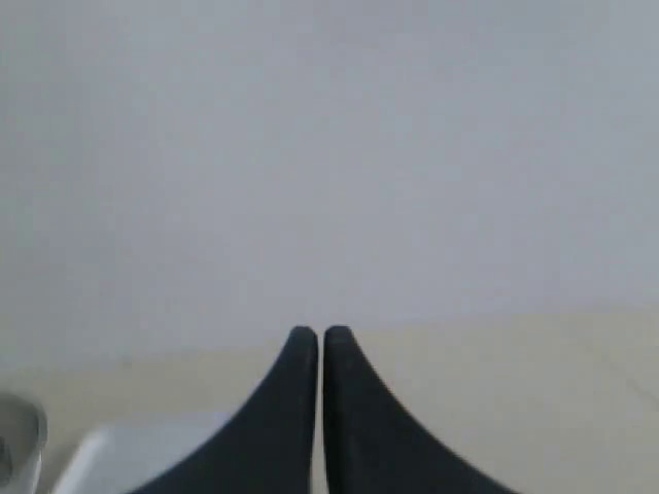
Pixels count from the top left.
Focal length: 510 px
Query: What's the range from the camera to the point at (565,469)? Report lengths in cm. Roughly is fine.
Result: 44 cm.
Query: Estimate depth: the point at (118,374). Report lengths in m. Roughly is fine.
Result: 0.66 m.
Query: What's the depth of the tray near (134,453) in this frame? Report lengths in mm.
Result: 508 mm.
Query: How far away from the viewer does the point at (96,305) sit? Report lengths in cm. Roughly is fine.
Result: 67 cm.
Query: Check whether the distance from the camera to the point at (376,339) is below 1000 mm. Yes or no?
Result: Yes.
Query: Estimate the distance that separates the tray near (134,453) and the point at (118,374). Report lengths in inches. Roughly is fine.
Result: 7 in.
